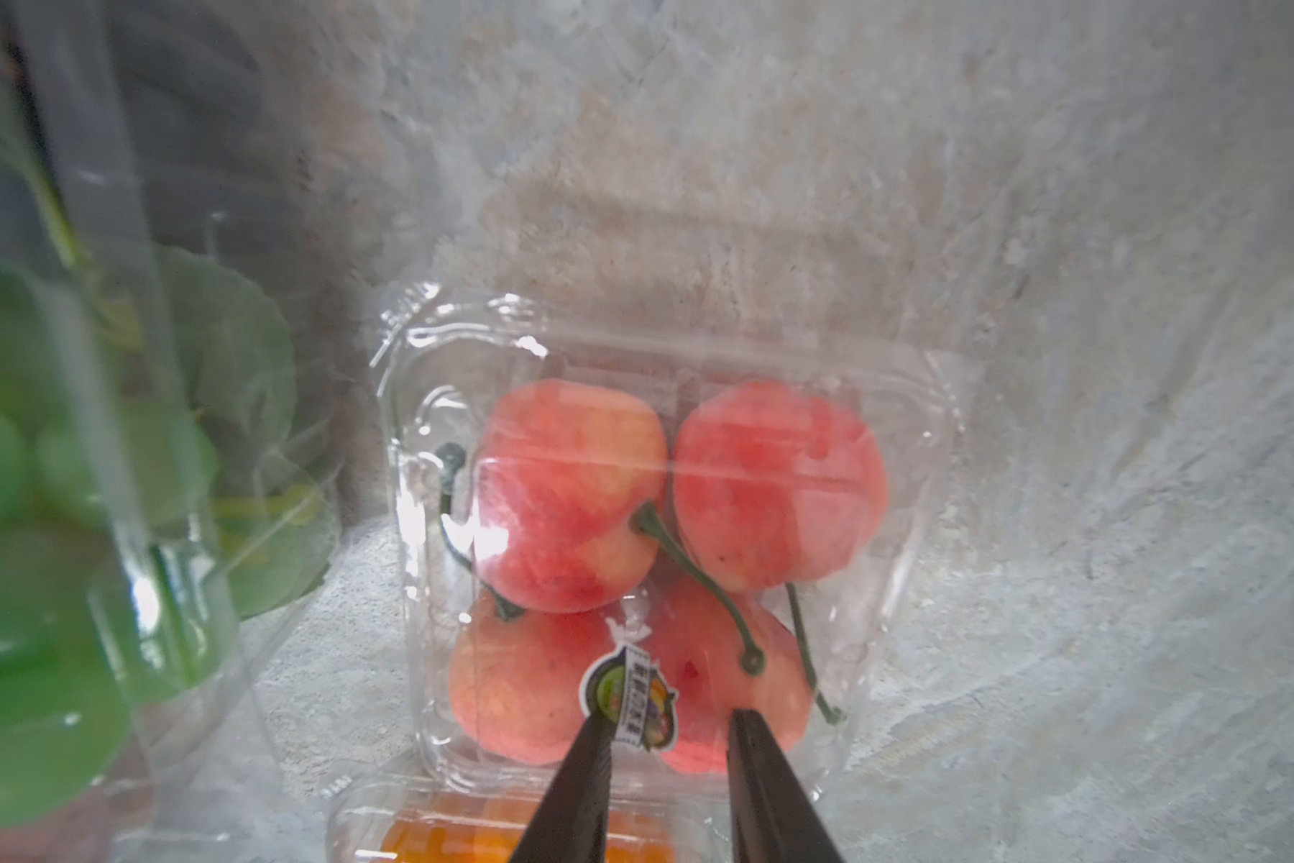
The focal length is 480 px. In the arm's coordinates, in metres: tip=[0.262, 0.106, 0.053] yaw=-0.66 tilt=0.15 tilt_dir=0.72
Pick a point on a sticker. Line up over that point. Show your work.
Sticker: pixel (631, 697)
Where the gripper would land: (671, 716)
Gap right in the image ≈ -0.007 m
Gap up in the image ≈ 0.004 m
Image right, in the arm's axes = (cos(yaw), sin(yaw)) = (cos(-0.66), sin(-0.66)) = (0.790, -0.613)
Image up, in the arm's axes = (-sin(yaw), cos(yaw)) = (0.613, 0.790)
Move = gap right × image right + gap up × image up = -0.007 × (0.790, -0.613) + 0.004 × (0.613, 0.790) = (-0.003, 0.007) m
New position = tip + move = (0.262, 0.106) + (-0.003, 0.007) = (0.259, 0.113) m
Length of the move = √((-0.003)² + 0.007²) = 0.008 m
Lined up to begin with (within 0.02 m)? 0.008 < 0.02, so yes
